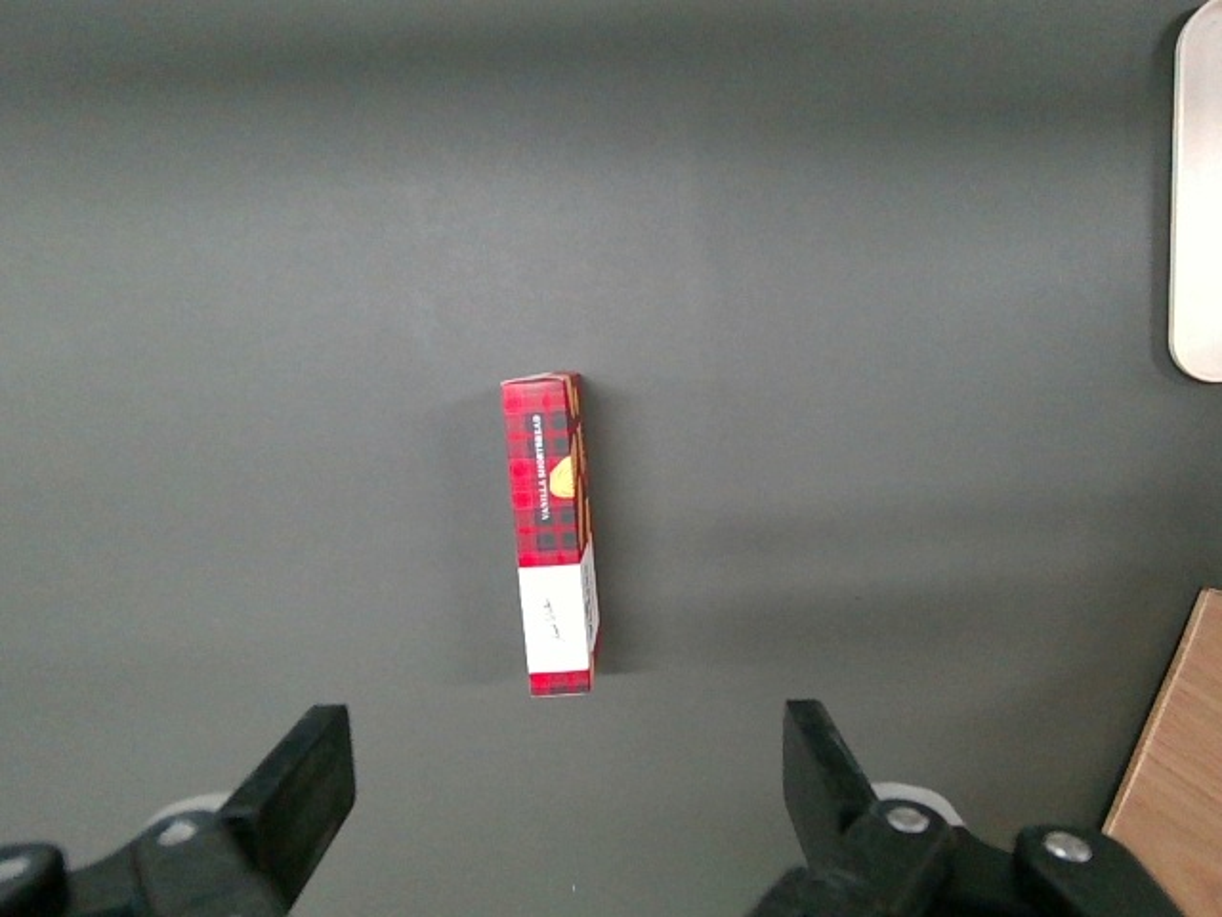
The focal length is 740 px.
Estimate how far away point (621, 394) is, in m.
0.542
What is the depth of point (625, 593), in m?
0.570
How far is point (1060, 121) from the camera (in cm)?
50.7
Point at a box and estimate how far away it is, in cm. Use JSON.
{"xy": [548, 495], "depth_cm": 46.7}
